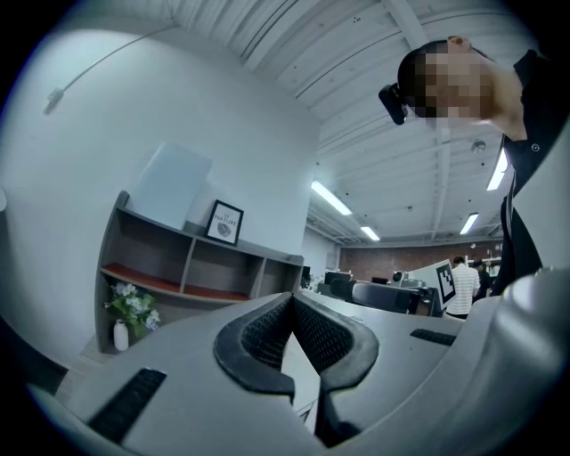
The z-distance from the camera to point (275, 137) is 90 centimetres.
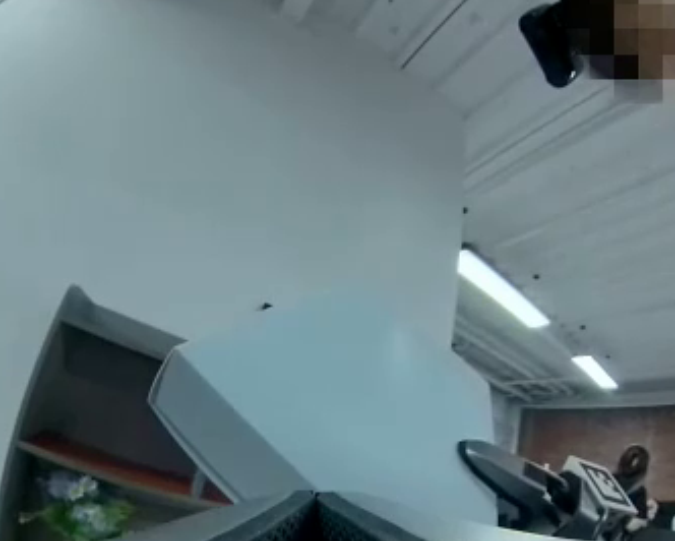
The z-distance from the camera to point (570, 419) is 409 centimetres.
